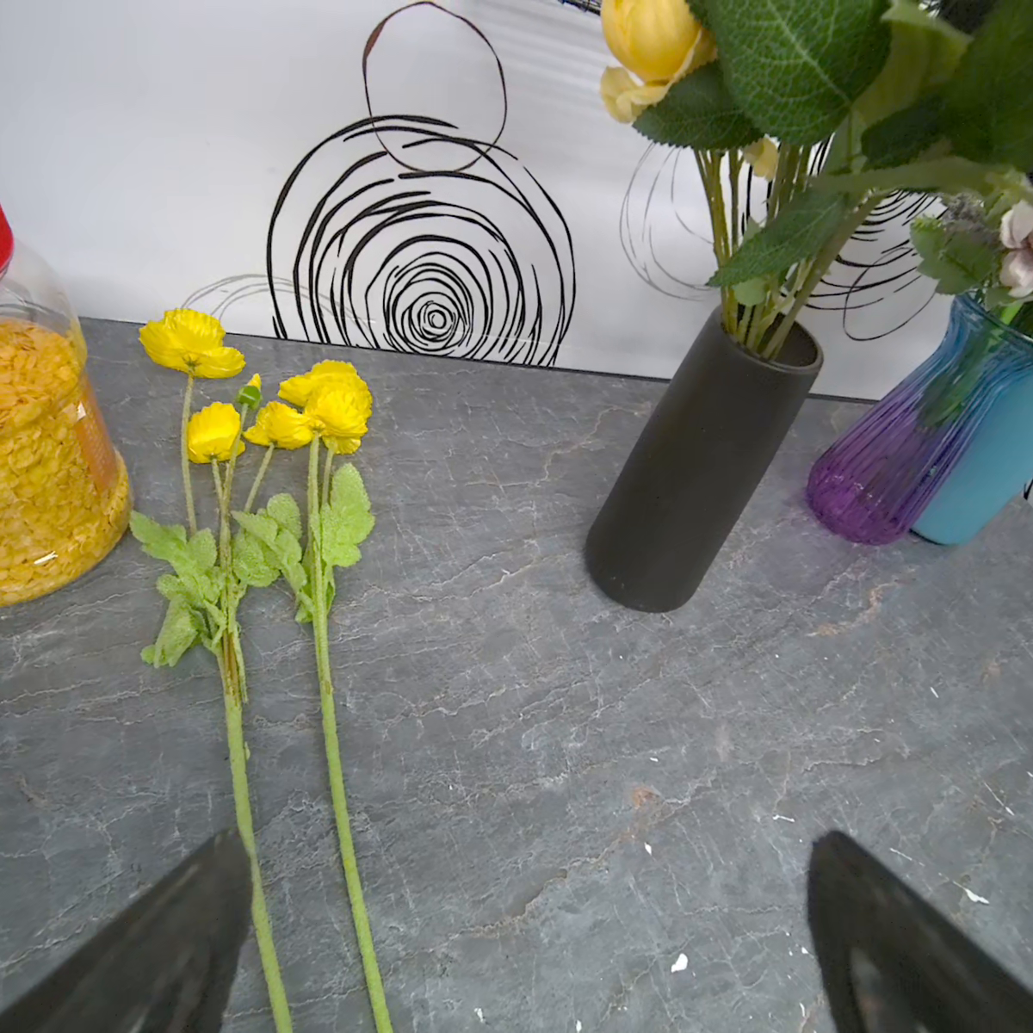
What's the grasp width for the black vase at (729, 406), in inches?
Around 3.2 in across.
